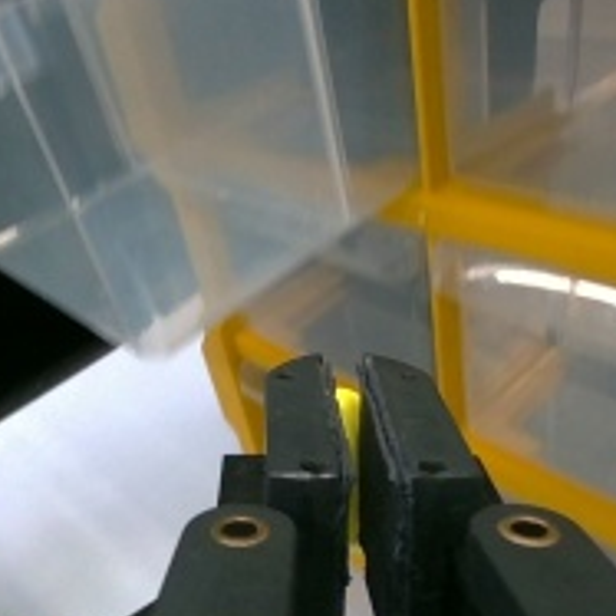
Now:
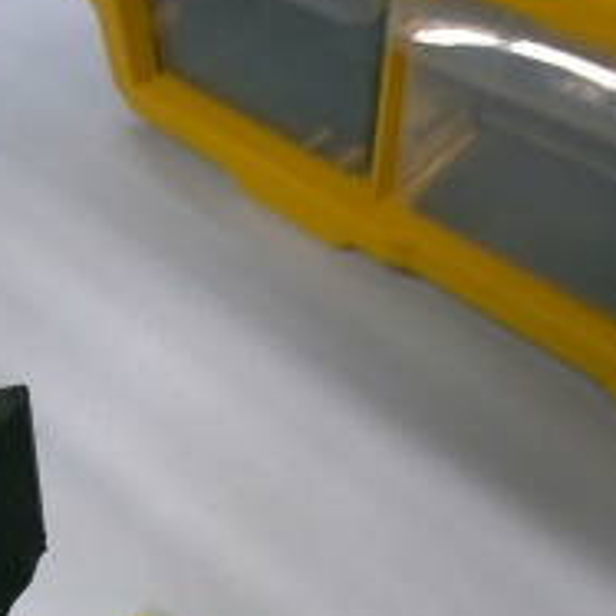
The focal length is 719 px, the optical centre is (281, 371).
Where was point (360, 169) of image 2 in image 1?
hidden
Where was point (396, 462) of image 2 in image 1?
out of view
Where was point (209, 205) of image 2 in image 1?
hidden
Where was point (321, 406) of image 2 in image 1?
out of view
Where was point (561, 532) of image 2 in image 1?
out of view
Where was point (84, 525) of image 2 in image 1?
out of view
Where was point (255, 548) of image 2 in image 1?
out of view
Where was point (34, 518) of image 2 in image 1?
on the gripper
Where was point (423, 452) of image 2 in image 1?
out of view
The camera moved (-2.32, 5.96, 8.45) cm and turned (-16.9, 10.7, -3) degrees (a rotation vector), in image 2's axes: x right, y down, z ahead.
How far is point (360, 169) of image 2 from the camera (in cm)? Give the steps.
In image 1: hidden, so can't triangulate
Estimated depth: about 25.8 cm
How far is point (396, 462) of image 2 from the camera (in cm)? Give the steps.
In image 1: out of view, so can't triangulate
Estimated depth: about 22.5 cm
